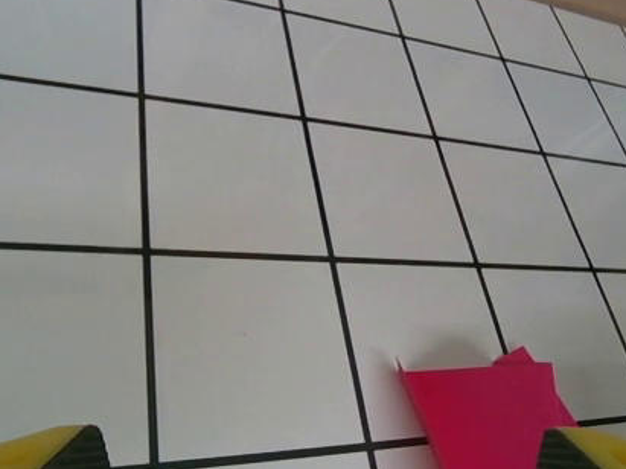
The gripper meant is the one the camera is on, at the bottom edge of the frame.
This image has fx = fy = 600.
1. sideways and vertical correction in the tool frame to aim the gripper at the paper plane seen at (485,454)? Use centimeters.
8.2 cm right, 15.4 cm down.
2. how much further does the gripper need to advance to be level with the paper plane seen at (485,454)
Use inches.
Approx. 5.8 in.
